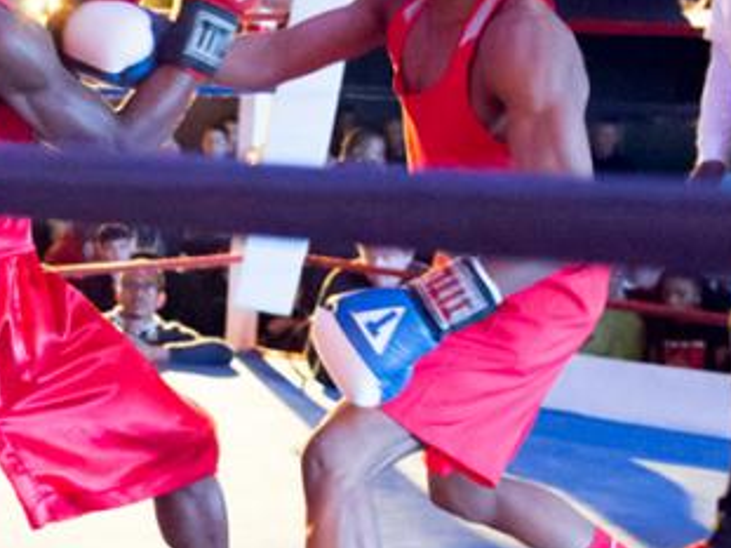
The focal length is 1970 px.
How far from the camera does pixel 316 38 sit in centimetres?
219

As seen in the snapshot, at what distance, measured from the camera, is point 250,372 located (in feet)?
14.3

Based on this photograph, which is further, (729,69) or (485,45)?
(729,69)

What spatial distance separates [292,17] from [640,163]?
718 centimetres

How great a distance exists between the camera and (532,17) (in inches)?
75.7

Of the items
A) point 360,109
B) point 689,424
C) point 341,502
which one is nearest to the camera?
point 341,502

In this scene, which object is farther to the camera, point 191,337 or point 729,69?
point 191,337

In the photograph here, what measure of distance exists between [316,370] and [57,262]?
1.38 meters

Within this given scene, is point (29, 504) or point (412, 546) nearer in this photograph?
point (29, 504)

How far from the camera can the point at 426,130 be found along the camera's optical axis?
200cm

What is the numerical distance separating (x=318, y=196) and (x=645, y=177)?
0.10 metres

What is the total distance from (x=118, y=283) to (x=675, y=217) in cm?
391

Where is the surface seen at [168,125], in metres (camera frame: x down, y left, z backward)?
(-0.15, 0.20, -1.97)

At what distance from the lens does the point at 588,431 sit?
154 inches

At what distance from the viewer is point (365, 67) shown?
12.6 m

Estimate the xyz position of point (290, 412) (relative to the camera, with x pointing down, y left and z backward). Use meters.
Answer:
(0.28, 0.15, -3.95)

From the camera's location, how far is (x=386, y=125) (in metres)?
10.8

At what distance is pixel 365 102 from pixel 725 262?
11.5m

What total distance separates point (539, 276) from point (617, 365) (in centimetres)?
214

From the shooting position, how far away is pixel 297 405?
4033 mm

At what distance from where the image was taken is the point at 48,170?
66cm

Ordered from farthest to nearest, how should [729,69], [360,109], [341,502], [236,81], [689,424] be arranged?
[360,109], [689,424], [729,69], [236,81], [341,502]

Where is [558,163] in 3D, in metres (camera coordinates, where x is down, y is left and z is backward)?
(-0.10, -0.18, -1.84)
